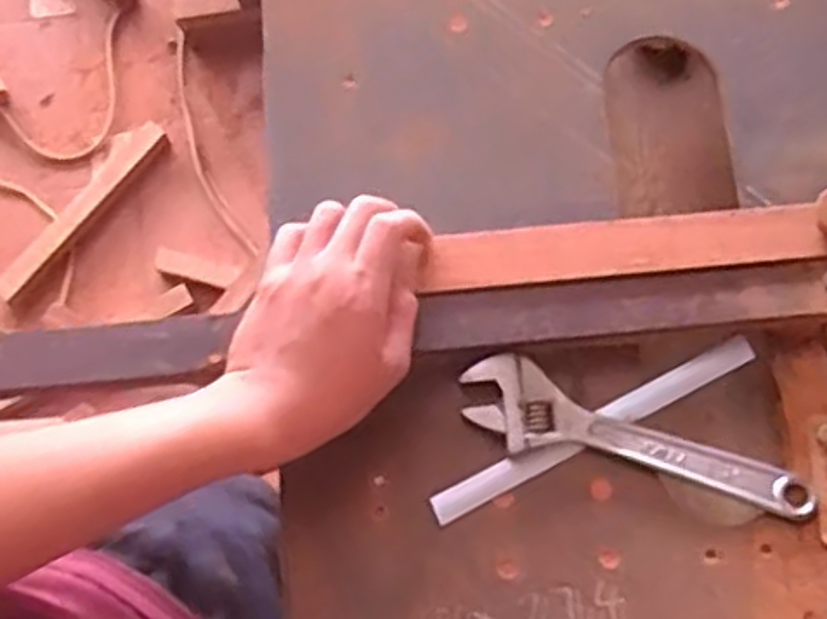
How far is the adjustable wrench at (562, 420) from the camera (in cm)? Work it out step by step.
Edge pixels: (465, 371), (805, 518)
Physical size parallel to the image plane ≈ 20.0 cm
Size in pixels = sqrt((805 - 465)^2 + (518 - 371)^2) = 370 px
Focal length ≈ 1000 px
Distance from the camera = focal length * physical size / size in pixels = 1000 * 20.0 / 370 = 54.1 cm
